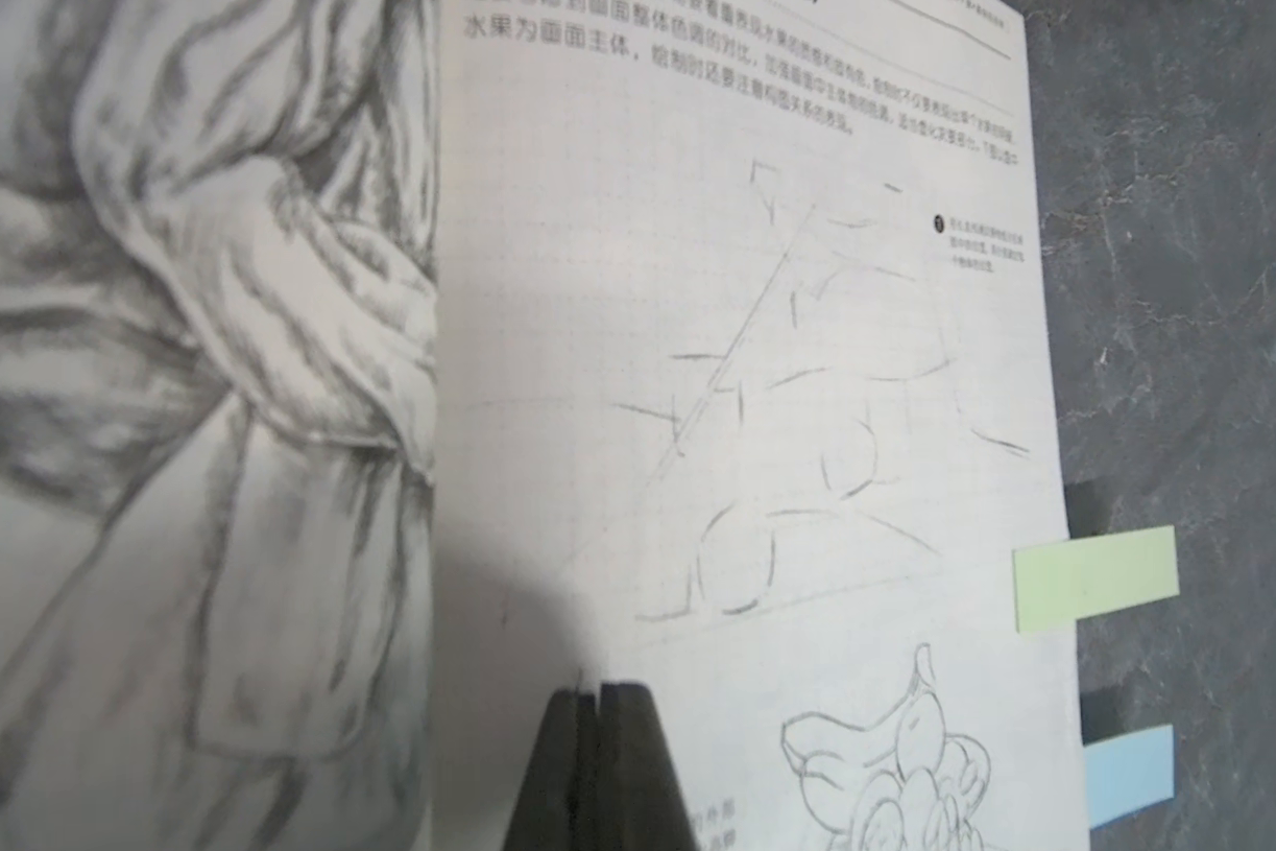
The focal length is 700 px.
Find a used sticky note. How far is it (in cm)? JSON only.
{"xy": [1133, 779], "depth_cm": 21.1}
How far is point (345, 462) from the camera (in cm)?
7.2
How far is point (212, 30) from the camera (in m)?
0.07
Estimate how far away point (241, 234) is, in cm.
6.5
